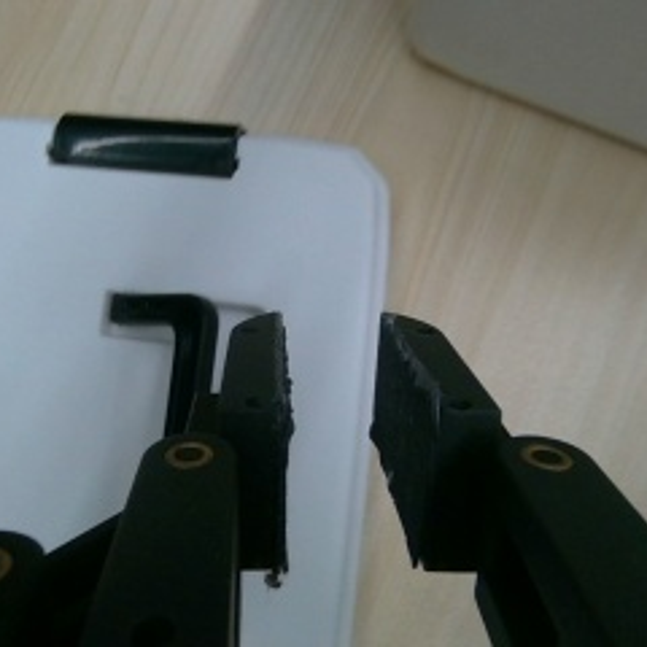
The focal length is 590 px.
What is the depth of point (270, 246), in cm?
20.3
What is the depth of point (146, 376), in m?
0.202
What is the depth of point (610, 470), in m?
0.213
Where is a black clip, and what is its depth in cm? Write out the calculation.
Pixel: (141, 144)
Opposite edges: (55, 137), (235, 151)
Size in pixels = √((235 - 55)² + (151 - 137)²) = 181 px
Physical size ≈ 6.7 cm
Distance from the camera = focal length · physical size / size in pixels = 590 · 6.7 / 181 = 21.8 cm
